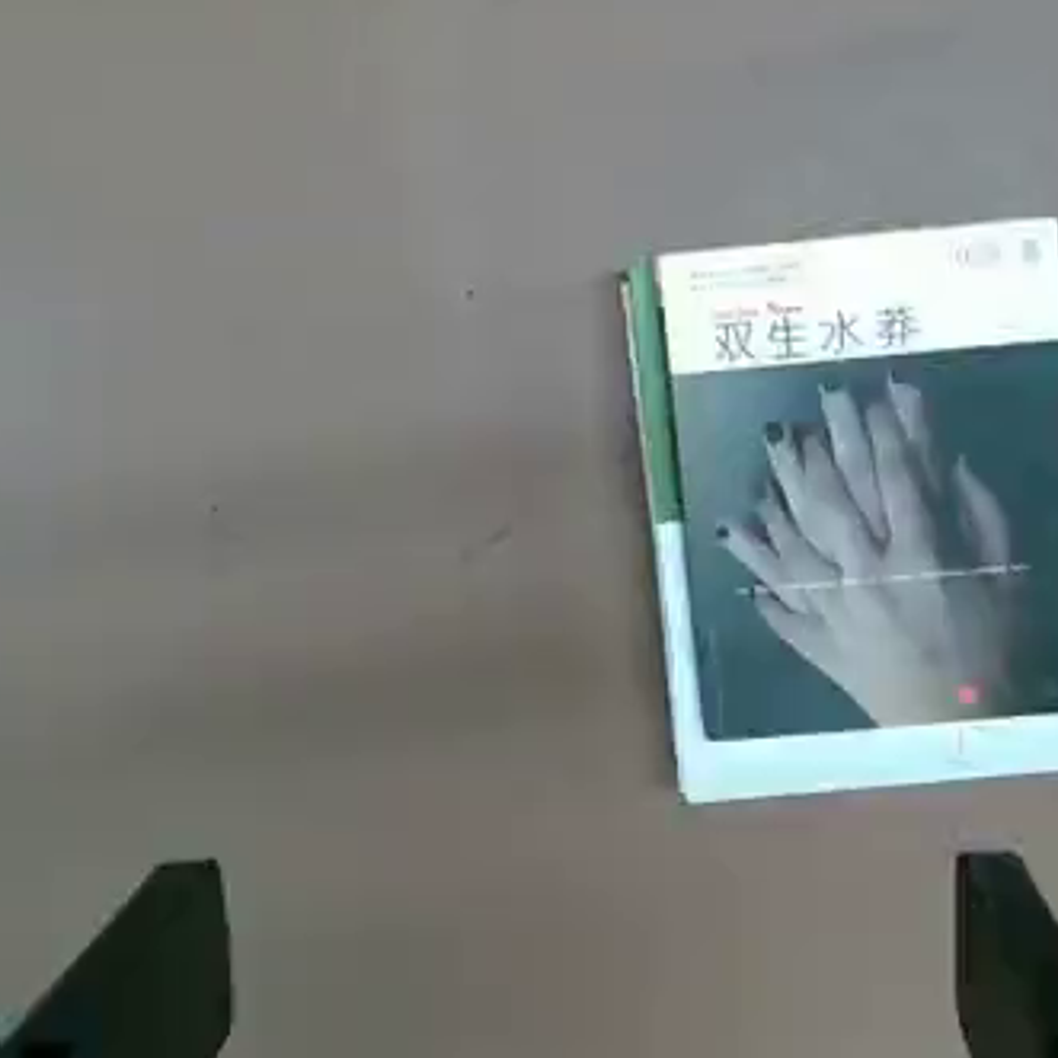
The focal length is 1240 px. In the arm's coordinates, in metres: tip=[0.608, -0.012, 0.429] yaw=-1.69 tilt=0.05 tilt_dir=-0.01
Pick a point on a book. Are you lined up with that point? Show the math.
Book: pixel (851, 397)
Going straight down, the gripper lands at: (657, 491)
Gap right in the image ≈ 0.083 m
Gap up in the image ≈ 0.040 m
Image right, in the arm's axes = (cos(yaw), sin(yaw)) = (cos(-1.69), sin(-1.69)) = (-0.119, -0.993)
Image up, in the arm's axes = (-sin(yaw), cos(yaw)) = (0.993, -0.119)
Move = gap right * image right + gap up * image up = 0.083 * (-0.119, -0.993) + 0.040 * (0.993, -0.119) = (0.030, -0.087) m
New position = tip + move = (0.608, -0.012) + (0.030, -0.087) = (0.638, -0.099) m
Length of the move = sqrt(0.030^2 + (-0.087)^2) = 0.092 m
Lined up (within 0.02 m)? 0.092 >= 0.02, so no
